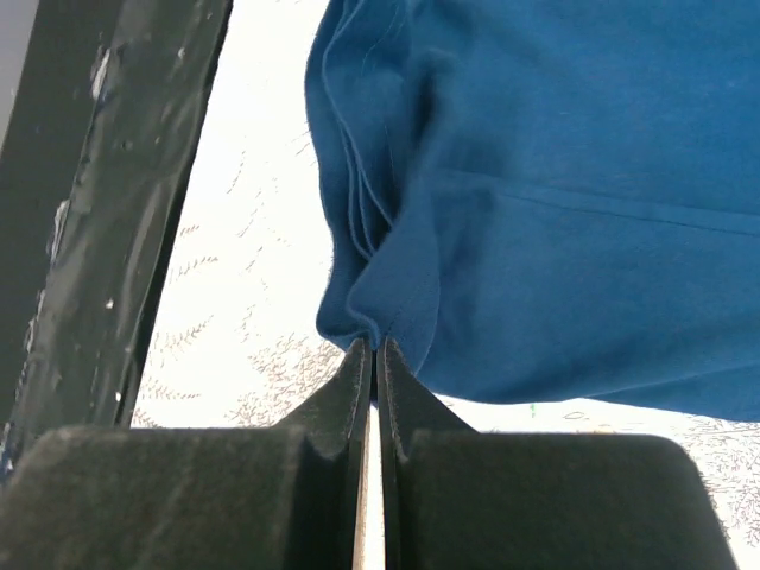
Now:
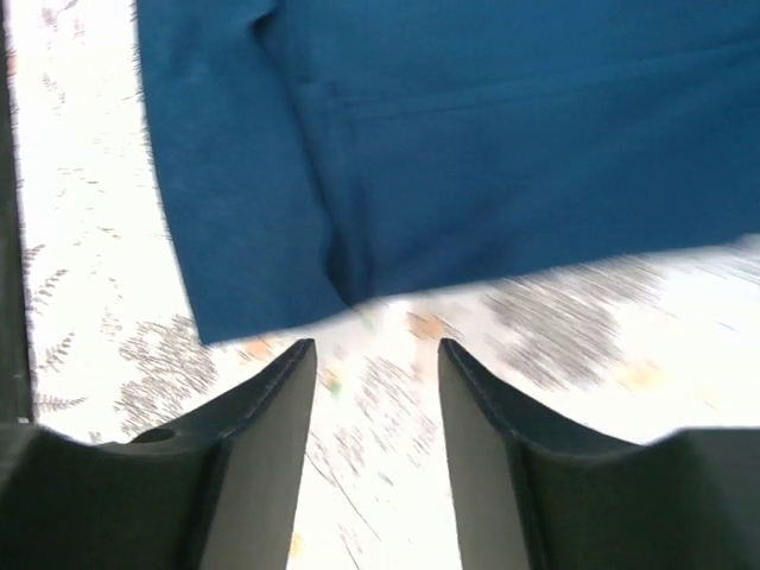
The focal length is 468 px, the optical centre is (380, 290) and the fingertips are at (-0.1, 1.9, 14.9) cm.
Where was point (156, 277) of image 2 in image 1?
[313, 294]
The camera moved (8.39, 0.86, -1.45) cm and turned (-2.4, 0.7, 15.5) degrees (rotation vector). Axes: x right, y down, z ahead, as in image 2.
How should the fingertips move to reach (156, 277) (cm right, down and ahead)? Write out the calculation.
Match in image 1: (313, 294)
Lens distortion: small
With the camera's turn undone = (313, 294) rotated by (2.4, -0.7, -15.5) degrees = (308, 293)
Disparity in x = 308 - 156 = 152 px
Pixels from centre = 308 - 380 = -72 px
Depth = (focal length × move right - pixels from centre × move ahead) / disparity = (468 × 8.39 - (-72) × (-1.45)) / 152 = (3926.52 - 104.4) / 152 = 3822.12 / 152 = 25.1 cm
Right of the camera = (x - centre x) × depth / focal length = (156 - 380) × 25.1 / 468 = -12.0 cm
Down from the camera = (y - centre y) × depth / focal length = (277 - 290) × 25.1 / 468 = -0.7 cm
Offset = (right, down, depth) - fingertips = (-12.0, -0.7, 25.1) - (-0.1, 1.9, 14.9) = (-11.9, -2.6, 10.2) cm
Between the fingers? no
